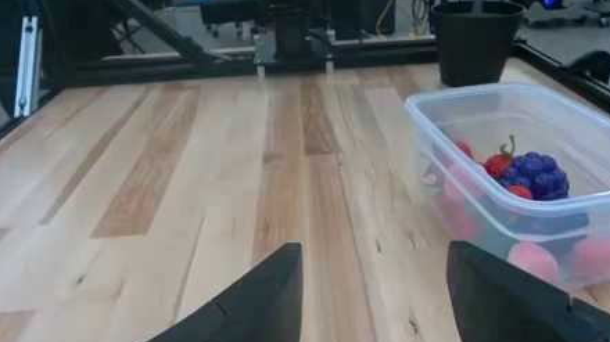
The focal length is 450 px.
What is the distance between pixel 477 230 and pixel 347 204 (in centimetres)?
12.4

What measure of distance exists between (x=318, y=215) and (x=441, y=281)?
11.8 cm

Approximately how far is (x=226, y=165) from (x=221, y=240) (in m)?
0.123

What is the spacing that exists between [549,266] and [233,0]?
3.148ft

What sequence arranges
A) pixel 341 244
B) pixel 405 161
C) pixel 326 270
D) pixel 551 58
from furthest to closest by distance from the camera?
pixel 551 58 > pixel 405 161 > pixel 341 244 > pixel 326 270

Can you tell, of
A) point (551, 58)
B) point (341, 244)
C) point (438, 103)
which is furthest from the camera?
point (551, 58)

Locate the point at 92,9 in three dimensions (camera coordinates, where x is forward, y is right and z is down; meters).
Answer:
(0.766, -0.349, -0.266)

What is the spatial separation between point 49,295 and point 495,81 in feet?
1.859

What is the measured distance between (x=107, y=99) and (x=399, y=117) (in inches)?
16.58

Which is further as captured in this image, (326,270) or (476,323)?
(326,270)

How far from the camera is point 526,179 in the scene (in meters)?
0.316

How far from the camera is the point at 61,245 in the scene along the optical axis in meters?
0.365

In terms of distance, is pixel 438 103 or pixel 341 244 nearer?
pixel 341 244

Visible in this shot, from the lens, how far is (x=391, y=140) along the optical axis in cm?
48.7

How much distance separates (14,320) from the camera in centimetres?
29.8

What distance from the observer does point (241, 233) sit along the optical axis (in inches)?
14.21

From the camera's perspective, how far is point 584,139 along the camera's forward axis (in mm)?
314

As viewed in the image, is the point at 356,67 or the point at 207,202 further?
the point at 356,67

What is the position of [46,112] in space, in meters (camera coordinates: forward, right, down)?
(0.639, -0.354, -0.079)

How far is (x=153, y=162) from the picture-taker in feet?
1.576

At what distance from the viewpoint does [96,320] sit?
0.957 ft

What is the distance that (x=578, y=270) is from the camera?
0.262 metres

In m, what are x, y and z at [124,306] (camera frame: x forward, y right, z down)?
(0.301, -0.119, 0.090)
